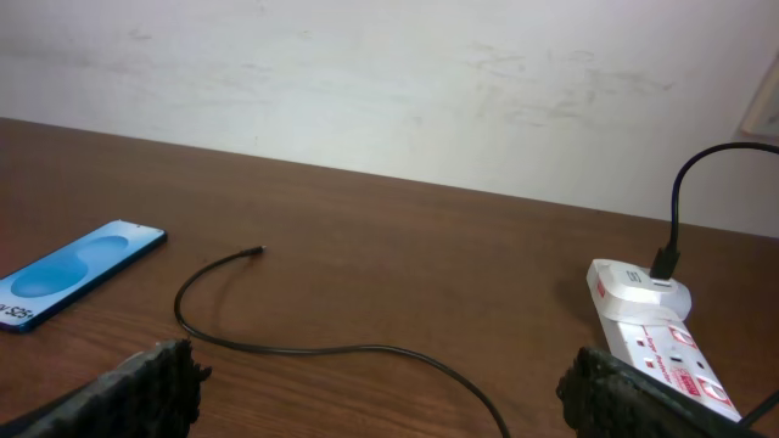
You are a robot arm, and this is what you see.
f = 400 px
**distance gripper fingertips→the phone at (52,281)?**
My estimate: 395 mm.

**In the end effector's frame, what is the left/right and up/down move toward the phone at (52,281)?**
The gripper should go 301 mm left and 127 mm down.

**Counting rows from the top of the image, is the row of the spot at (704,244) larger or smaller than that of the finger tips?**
The row number is smaller for the spot at (704,244).

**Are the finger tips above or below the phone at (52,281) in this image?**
The finger tips appear below the phone at (52,281) in the image.

